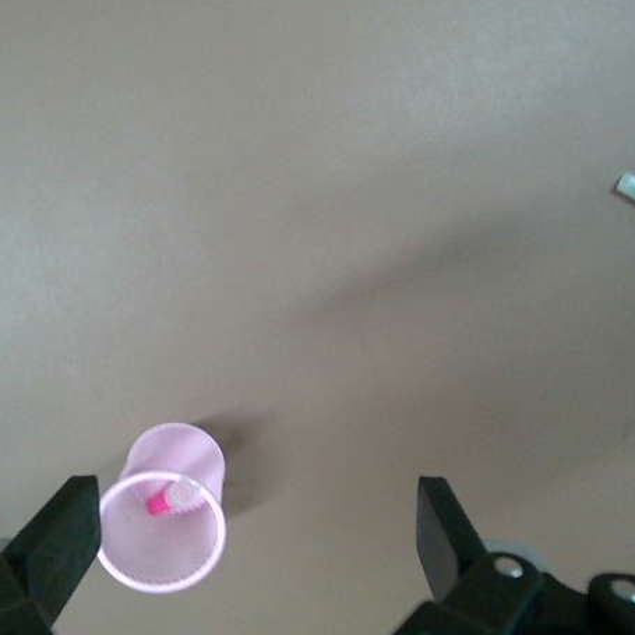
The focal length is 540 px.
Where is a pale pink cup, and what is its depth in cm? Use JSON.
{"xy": [166, 524], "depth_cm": 45.6}
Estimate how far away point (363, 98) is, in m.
0.437
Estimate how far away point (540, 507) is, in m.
0.502
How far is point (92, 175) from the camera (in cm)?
43.0
